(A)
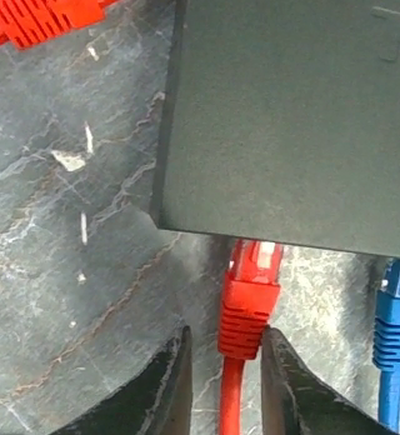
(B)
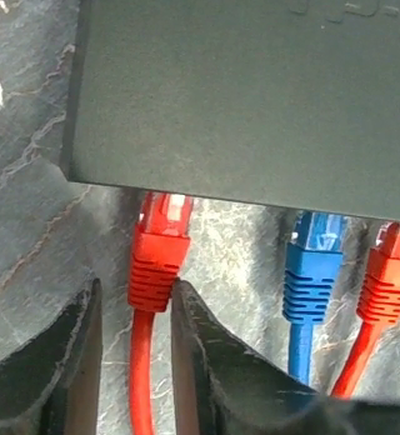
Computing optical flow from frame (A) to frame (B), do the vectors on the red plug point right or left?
Left.
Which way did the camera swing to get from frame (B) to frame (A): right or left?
Left.
